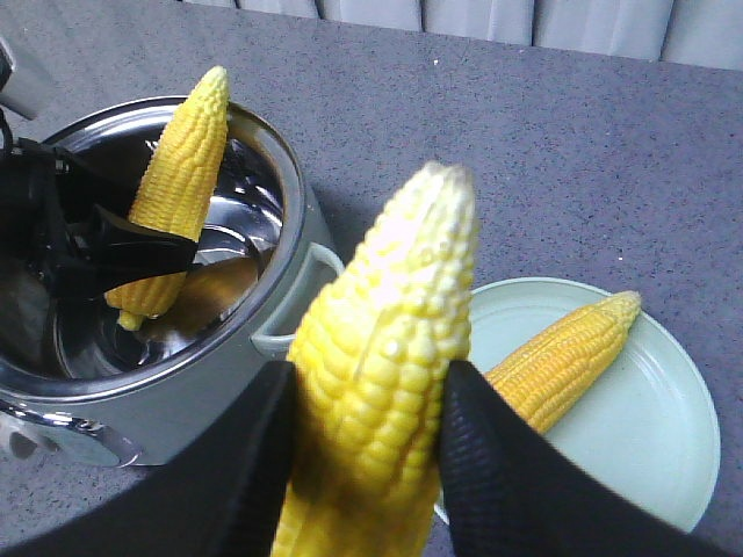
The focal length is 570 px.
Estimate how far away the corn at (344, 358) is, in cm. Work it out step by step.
True span ≈ 3.5 cm
Endpoints: (288, 354), (447, 367)
Span in pixels = √((447 - 288)² + (367 - 354)²) = 160 px
Distance = focal length · true span / span in pixels = 570 · 3.5 / 160 = 12.5 cm
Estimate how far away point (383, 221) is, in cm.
12.2
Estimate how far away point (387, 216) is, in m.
0.122
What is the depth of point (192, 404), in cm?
33.6
